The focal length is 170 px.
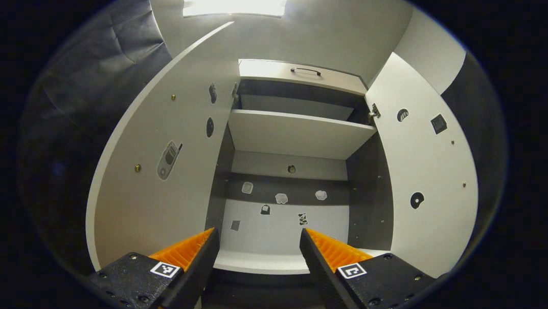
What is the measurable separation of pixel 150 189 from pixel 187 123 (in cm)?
11.7

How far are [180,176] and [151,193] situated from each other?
0.065 meters

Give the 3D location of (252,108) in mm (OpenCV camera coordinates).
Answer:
(-85, -214, 647)

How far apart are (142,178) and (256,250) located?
521mm

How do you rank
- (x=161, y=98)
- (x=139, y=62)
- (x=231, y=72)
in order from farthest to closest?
(x=139, y=62)
(x=231, y=72)
(x=161, y=98)

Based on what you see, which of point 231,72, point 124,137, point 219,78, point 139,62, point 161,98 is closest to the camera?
point 124,137

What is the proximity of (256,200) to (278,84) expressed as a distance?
0.478 meters

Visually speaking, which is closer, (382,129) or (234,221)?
(382,129)

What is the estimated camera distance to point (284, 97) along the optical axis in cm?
57.8

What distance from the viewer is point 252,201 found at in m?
0.571

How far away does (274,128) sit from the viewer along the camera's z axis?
513 millimetres

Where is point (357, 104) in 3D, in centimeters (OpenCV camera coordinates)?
(33.1, -21.9, 55.6)

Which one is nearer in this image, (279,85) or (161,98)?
(161,98)

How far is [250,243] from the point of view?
498 mm

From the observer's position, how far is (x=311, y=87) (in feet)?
1.720

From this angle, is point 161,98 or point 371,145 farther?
point 371,145

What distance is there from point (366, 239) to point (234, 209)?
18.83 inches

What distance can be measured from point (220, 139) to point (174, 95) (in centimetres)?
20.7

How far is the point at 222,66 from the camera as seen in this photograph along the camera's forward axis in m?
0.305

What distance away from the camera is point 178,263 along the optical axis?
0.235 feet

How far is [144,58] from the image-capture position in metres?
0.501

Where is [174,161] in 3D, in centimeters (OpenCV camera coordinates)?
(-12.3, 1.0, 17.5)

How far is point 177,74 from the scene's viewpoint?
0.151m
